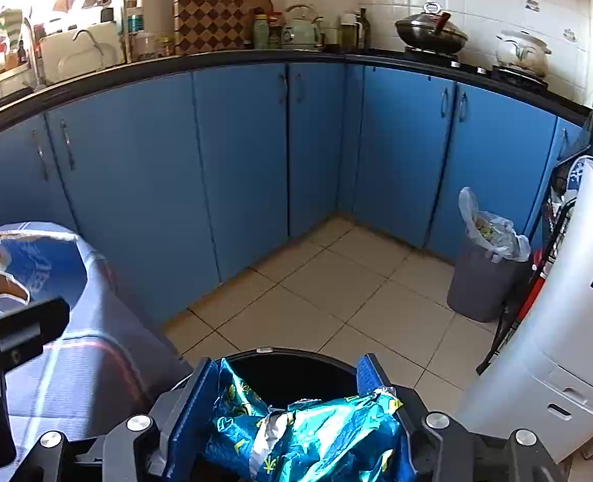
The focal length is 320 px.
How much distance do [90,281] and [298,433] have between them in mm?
239

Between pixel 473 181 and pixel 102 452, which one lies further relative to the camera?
pixel 473 181

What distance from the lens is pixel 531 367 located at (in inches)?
17.65

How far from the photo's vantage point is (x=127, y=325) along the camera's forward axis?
0.726 ft

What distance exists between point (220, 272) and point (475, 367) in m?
0.906

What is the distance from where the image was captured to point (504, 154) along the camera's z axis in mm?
904

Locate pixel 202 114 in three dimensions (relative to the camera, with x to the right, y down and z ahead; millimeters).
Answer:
(-243, -340, 767)

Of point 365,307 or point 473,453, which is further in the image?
point 365,307

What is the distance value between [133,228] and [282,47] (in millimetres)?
1150

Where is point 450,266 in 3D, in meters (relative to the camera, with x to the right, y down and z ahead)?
(0.664, 0.096, 1.247)

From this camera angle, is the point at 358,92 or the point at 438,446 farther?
the point at 358,92

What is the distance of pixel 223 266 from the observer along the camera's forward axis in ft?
3.464

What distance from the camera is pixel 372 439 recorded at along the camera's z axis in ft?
0.223

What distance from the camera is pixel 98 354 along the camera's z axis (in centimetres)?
17.2

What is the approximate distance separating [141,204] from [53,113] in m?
0.331

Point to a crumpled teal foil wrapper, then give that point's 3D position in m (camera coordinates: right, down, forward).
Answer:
(313, 446), at (0.005, 0.055, 0.072)

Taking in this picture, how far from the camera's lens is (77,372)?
0.156m

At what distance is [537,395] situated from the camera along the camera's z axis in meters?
0.440
